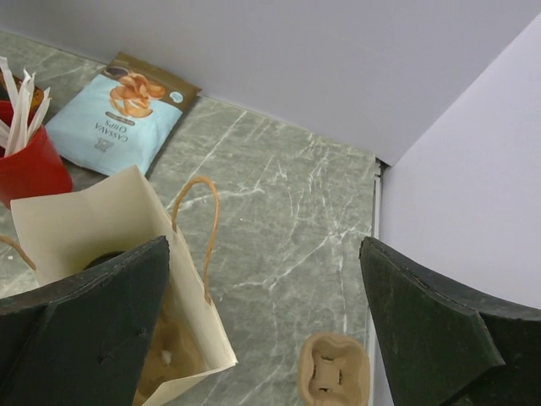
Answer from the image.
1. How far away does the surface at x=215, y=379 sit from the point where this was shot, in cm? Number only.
49.6
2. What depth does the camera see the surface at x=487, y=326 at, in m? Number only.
0.060
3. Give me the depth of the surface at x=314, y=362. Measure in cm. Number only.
50.3
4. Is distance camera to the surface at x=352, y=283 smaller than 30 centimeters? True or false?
False
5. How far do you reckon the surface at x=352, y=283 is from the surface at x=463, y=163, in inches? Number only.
11.2
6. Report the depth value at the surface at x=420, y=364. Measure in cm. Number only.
8.8
